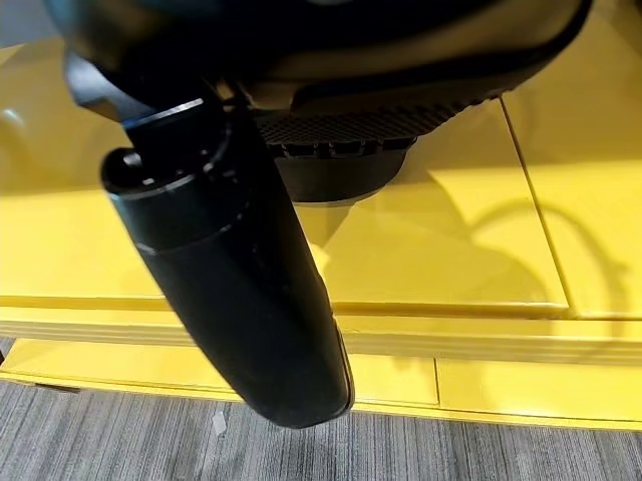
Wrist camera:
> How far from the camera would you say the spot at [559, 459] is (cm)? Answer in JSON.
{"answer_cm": 57.6}
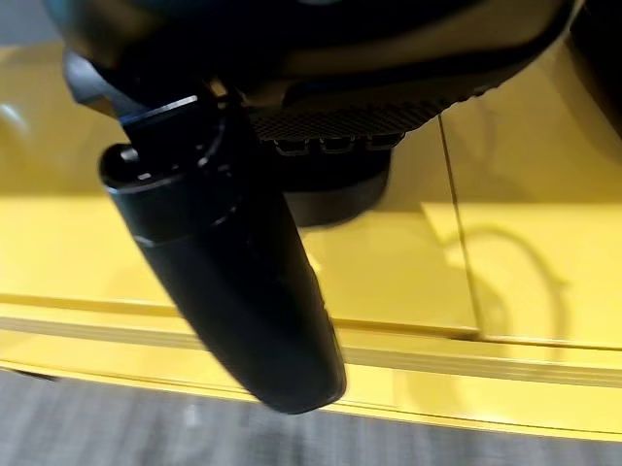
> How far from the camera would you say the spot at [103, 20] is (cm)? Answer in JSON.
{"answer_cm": 4.0}
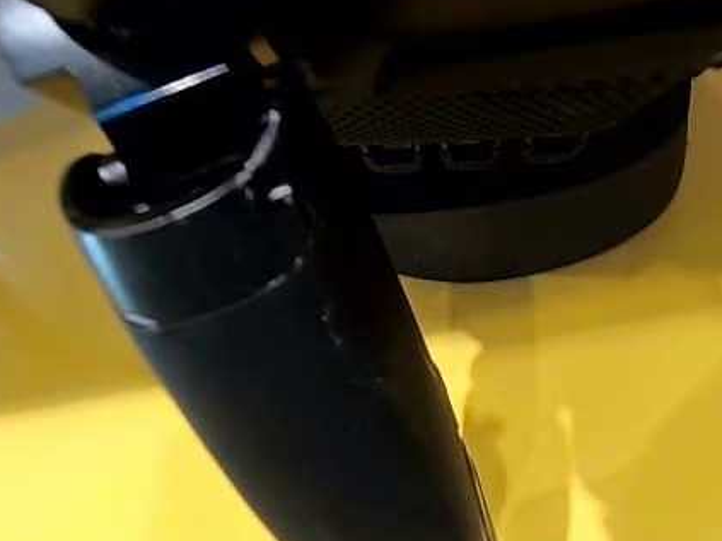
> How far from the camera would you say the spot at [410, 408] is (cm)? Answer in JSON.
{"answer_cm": 6.3}
